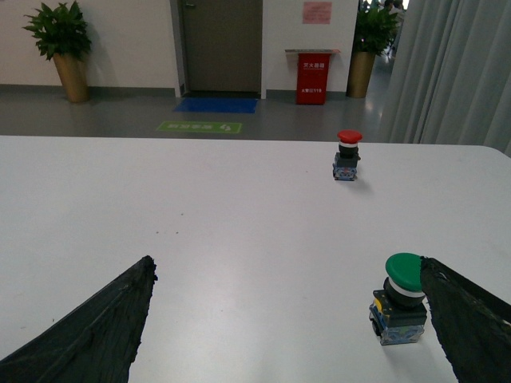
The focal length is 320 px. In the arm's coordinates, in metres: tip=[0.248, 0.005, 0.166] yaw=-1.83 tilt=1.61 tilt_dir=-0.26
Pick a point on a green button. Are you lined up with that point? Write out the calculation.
Green button: pixel (402, 299)
Where the gripper would land if lowered vertically: below the picture
Gap right in the picture ≈ 0.098 m
Gap up in the picture ≈ 0.096 m
Picture right, in the arm's axes = (cos(yaw), sin(yaw)) = (cos(-1.83), sin(-1.83)) = (-0.256, -0.967)
Picture up, in the arm's axes = (-sin(yaw), cos(yaw)) = (0.967, -0.256)
Move = gap right × picture right + gap up × picture up = 0.098 × (-0.256, -0.967) + 0.096 × (0.967, -0.256) = (0.068, -0.119) m
Target = tip + move = (0.248, 0.005) + (0.068, -0.119) = (0.316, -0.114) m
Length of the move = √(0.068² + (-0.119)²) = 0.137 m
Lined up (within 0.02 m)? 0.137 ≥ 0.02, so no
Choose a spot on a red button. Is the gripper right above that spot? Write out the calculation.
Red button: pixel (346, 155)
Where the gripper would land if lowered vertically: below the picture
Gap right in the picture ≈ 0.128 m
Gap up in the picture ≈ 0.391 m
Picture right, in the arm's axes = (cos(yaw), sin(yaw)) = (cos(-1.83), sin(-1.83)) = (-0.256, -0.967)
Picture up, in the arm's axes = (-sin(yaw), cos(yaw)) = (0.967, -0.256)
Move = gap right × picture right + gap up × picture up = 0.128 × (-0.256, -0.967) + 0.391 × (0.967, -0.256) = (0.345, -0.224) m
Target = tip + move = (0.248, 0.005) + (0.345, -0.224) = (0.593, -0.219) m
Length of the move = √(0.345² + (-0.224)²) = 0.411 m
Lined up (within 0.02 m)? 0.411 ≥ 0.02, so no
